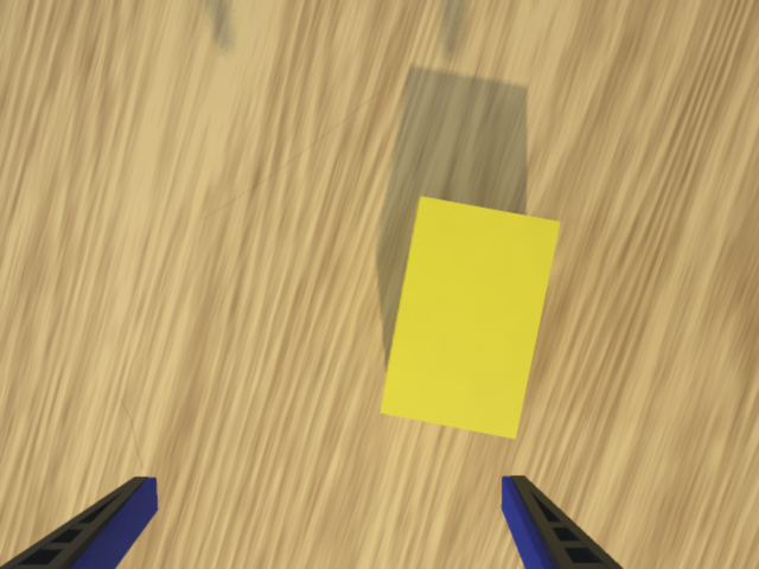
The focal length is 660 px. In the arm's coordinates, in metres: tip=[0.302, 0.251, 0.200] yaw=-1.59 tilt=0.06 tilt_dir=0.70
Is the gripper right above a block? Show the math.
Block: at (469, 317)
Where the gripper would land: (368, 363)
Error right in the image ≈ 0.036 m
Error up in the image ≈ 0.027 m
Image right, in the arm's axes = (cos(yaw), sin(yaw)) = (cos(-1.59), sin(-1.59)) = (-0.019, -1.000)
Image up, in the arm's axes = (-sin(yaw), cos(yaw)) = (1.000, -0.019)
Move = error right · image right + error up · image up = 0.036 · (-0.019, -1.000) + 0.027 · (1.000, -0.019) = (0.026, -0.037) m
Target = tip + move = (0.302, 0.251) + (0.026, -0.037) = (0.328, 0.214) m
Distance to move = √(0.026² + (-0.037)²) = 0.045 m
Lined up (within 0.02 m)? 0.045 ≥ 0.02, so no
